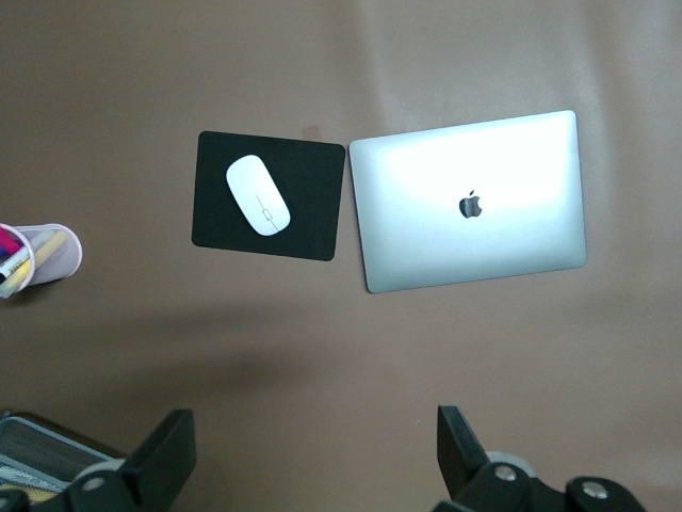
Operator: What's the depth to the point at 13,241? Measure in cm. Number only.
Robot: 52.1
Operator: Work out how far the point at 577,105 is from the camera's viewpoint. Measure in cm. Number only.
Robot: 54.1
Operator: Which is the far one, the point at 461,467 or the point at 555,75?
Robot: point at 555,75
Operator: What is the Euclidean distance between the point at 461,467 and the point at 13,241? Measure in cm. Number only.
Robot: 61.5
